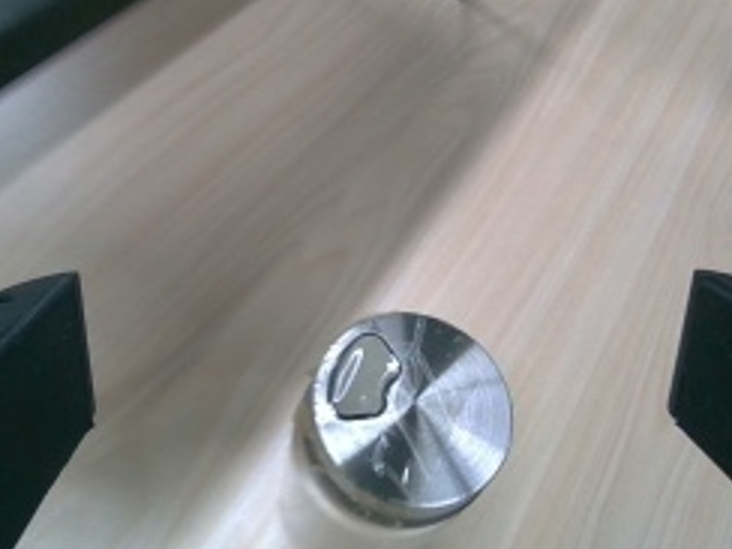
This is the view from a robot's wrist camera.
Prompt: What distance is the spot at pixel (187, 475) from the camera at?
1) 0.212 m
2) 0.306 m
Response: 2

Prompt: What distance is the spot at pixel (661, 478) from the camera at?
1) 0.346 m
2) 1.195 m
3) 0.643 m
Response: 1

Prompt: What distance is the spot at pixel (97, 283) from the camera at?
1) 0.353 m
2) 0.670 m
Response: 1

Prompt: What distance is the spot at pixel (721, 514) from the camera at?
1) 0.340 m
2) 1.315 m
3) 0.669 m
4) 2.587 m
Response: 1

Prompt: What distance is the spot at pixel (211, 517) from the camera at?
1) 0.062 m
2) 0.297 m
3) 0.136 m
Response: 2

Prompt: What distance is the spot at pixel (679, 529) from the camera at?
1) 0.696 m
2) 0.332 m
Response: 2

